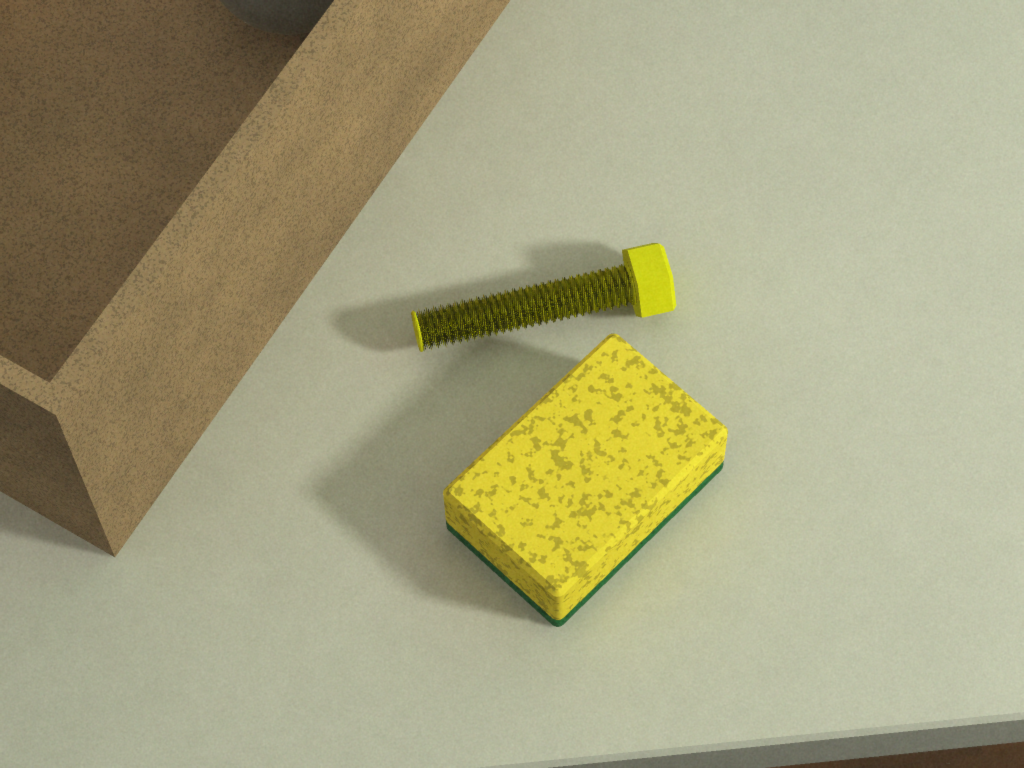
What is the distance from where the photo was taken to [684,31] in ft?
3.311

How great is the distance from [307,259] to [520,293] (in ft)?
0.259

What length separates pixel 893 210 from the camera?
974 millimetres

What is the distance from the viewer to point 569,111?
99.5 centimetres

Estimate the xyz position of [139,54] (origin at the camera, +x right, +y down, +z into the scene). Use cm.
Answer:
(-14.4, -12.7, 100.5)

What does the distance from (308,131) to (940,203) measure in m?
0.246

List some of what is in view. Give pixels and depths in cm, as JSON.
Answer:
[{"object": "bolt", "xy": [556, 300], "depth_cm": 93.9}]

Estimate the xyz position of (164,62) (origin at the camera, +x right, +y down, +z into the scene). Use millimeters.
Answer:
(-134, -124, 1003)

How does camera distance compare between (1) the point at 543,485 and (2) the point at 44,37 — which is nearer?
(1) the point at 543,485

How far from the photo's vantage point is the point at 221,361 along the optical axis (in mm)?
920

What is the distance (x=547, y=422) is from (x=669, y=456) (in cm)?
4.4

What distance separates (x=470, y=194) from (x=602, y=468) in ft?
0.457

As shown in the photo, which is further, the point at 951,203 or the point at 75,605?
the point at 951,203

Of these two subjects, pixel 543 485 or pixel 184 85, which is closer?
pixel 543 485

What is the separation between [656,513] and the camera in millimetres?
900

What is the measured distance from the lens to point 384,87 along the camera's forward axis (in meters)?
0.935

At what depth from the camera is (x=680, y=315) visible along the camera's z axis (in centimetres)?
95.6

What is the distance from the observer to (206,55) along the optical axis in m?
1.004
